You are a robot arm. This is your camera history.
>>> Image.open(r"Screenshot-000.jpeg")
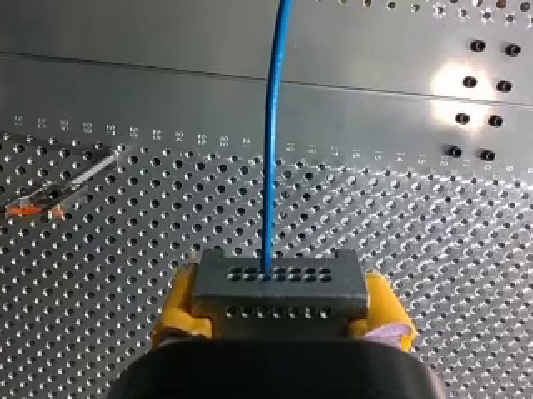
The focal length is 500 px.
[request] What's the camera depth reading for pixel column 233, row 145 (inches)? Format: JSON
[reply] {"estimate_in": 17.7}
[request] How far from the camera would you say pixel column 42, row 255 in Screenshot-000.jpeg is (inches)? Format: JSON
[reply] {"estimate_in": 19.0}
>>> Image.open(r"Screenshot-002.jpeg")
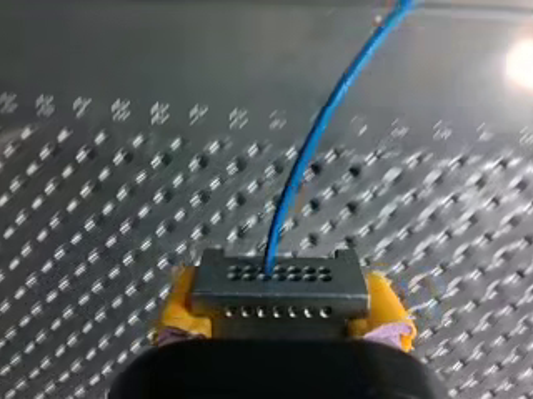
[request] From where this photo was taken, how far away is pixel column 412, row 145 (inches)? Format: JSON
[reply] {"estimate_in": 9.7}
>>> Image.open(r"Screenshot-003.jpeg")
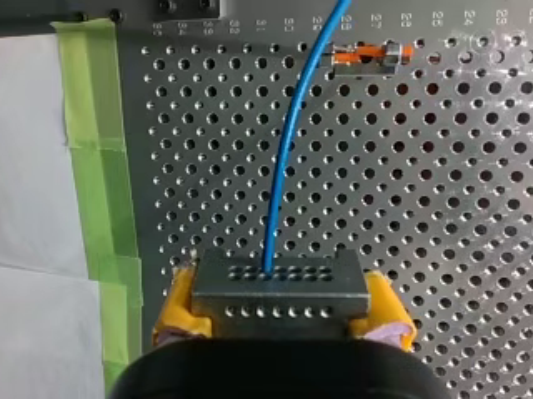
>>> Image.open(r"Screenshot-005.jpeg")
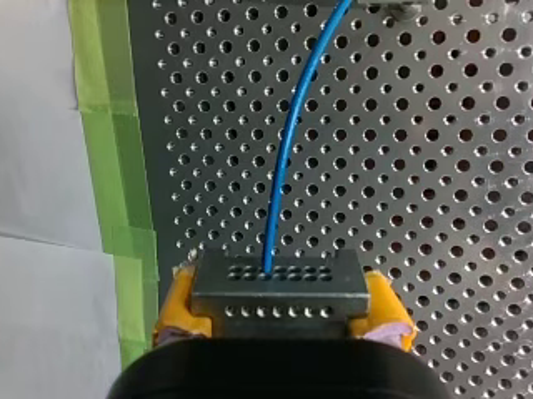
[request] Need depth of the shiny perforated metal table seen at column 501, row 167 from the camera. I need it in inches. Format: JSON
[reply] {"estimate_in": 12.7}
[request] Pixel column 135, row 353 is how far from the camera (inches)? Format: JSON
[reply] {"estimate_in": 17.9}
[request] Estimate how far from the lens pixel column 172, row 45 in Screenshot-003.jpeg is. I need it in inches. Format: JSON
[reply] {"estimate_in": 15.0}
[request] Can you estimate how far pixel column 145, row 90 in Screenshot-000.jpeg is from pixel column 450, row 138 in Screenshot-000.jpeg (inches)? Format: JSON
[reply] {"estimate_in": 10.7}
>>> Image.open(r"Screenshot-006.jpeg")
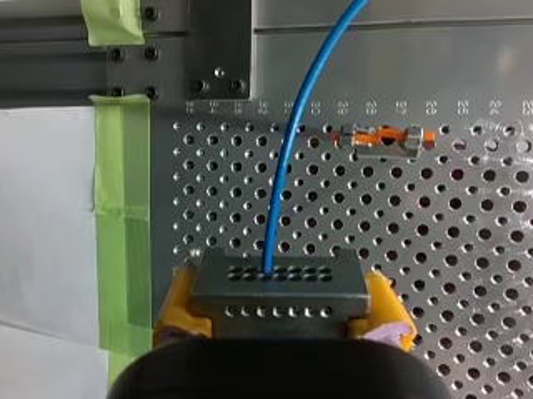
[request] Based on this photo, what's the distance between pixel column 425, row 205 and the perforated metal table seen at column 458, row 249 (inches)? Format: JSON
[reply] {"estimate_in": 1.5}
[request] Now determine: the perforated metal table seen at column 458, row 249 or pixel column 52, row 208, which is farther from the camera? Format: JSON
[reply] {"estimate": "pixel column 52, row 208"}
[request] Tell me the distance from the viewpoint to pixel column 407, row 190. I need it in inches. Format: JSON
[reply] {"estimate_in": 13.9}
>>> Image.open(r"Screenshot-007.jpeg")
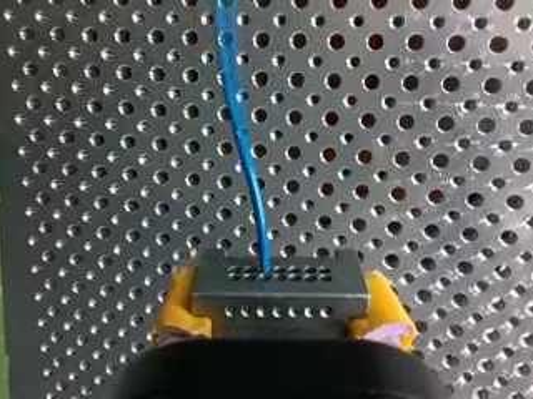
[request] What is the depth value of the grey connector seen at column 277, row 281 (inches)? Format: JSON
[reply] {"estimate_in": 4.5}
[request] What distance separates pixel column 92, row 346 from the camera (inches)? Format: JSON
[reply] {"estimate_in": 13.7}
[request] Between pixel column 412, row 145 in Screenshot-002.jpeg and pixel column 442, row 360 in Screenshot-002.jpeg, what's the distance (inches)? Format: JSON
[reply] {"estimate_in": 5.1}
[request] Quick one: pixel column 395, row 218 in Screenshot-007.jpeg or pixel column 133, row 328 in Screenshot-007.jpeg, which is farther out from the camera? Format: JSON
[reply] {"estimate": "pixel column 133, row 328 in Screenshot-007.jpeg"}
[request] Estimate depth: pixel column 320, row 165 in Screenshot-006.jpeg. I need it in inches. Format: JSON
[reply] {"estimate_in": 14.5}
